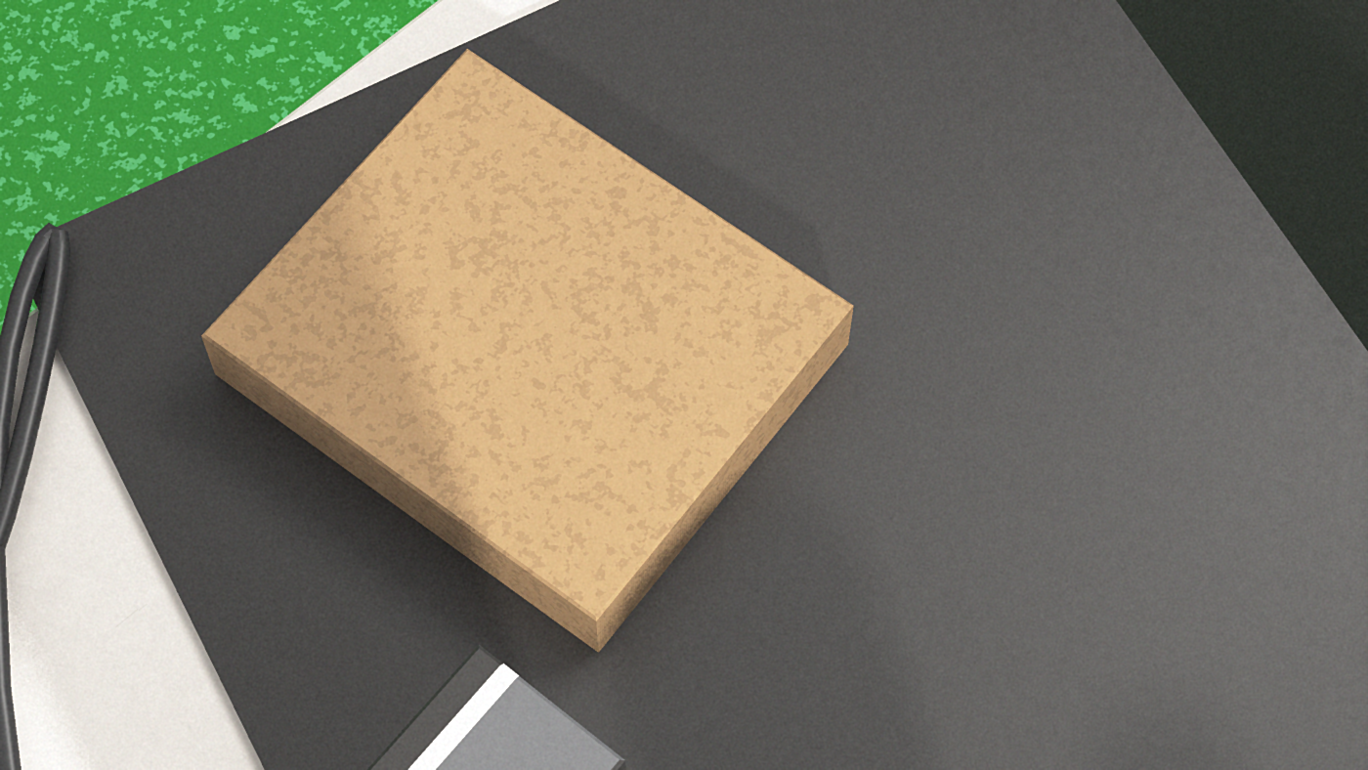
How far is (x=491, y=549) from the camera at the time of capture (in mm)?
700

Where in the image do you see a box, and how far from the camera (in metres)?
(531,345), 0.720 metres

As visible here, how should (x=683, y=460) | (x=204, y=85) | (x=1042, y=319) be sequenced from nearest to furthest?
(x=683, y=460) → (x=1042, y=319) → (x=204, y=85)

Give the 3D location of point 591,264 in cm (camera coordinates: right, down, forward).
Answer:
(-2.5, -3.3, 73.1)

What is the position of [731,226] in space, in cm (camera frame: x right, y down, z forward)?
(1.3, -4.4, 73.6)

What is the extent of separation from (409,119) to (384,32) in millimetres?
847

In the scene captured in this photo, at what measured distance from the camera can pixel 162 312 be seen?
2.471 feet

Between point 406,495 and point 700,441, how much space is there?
0.080 metres

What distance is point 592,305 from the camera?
726mm

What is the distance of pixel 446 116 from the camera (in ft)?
2.461

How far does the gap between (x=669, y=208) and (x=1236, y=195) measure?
6.54 inches

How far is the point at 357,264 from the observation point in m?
0.730

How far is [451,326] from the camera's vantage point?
0.723m

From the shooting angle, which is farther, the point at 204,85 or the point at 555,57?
the point at 204,85

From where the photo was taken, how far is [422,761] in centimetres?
51.1

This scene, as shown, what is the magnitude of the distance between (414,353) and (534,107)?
82 mm

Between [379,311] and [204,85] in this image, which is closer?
[379,311]

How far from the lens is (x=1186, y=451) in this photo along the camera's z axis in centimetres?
73.7
